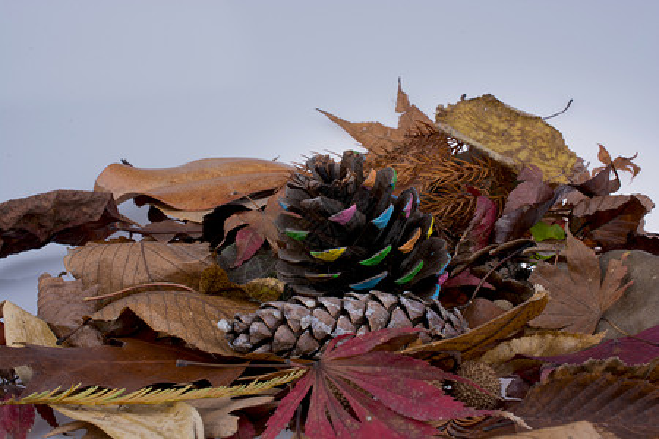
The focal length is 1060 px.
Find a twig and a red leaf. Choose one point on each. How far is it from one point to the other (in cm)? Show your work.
Twig: at (141, 287), depth ≈ 50.6 cm
Red leaf: at (246, 243), depth ≈ 55.0 cm
Gap in the image plane ≈ 5.1 cm
Depth gap = 55.0 − 50.6 = 4.4 cm
Distance = √(gap in the image plane² + depth gap²) = √(5.1² + 4.4²) = 6.7 cm
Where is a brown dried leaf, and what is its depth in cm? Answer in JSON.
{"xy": [195, 182], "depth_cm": 62.6}
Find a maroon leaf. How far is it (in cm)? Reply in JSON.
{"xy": [609, 218], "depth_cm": 54.8}
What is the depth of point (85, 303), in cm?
50.6
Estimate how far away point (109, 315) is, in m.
0.482
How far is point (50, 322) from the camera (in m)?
0.497
